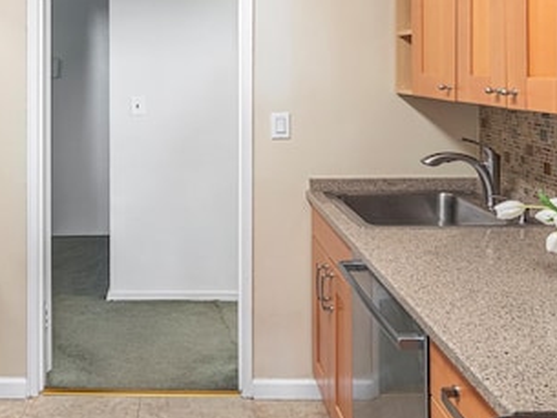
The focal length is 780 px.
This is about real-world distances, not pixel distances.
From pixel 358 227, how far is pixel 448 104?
1.16 metres

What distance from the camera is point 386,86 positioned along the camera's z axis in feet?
11.4

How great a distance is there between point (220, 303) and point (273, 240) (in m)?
1.52

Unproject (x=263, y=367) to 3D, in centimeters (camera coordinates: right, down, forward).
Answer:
(-7, 71, 351)

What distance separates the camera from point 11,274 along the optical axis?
3.38 m

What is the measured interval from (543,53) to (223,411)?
2.01 meters

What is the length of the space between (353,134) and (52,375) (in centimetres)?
180

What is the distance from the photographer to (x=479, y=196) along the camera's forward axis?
334 centimetres

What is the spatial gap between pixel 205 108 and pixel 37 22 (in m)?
1.61

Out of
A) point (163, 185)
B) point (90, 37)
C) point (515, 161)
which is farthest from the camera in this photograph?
point (90, 37)

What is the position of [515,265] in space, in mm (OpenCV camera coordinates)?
(610, 146, 2086)

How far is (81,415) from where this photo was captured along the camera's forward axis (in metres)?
3.23

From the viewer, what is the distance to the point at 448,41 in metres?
2.78

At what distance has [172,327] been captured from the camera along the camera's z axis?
4.44 metres

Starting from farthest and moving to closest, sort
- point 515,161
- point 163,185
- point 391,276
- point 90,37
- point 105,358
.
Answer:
point 90,37 > point 163,185 > point 105,358 > point 515,161 > point 391,276

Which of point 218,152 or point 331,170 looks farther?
point 218,152

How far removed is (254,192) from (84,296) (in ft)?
6.67

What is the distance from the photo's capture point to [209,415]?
10.8 ft

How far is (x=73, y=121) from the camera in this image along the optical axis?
21.5 ft

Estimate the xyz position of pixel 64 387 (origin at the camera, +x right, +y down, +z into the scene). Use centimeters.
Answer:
(-98, 82, 352)

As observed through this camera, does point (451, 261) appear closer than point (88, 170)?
Yes

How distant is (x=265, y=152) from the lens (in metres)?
3.46

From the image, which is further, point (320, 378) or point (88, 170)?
point (88, 170)
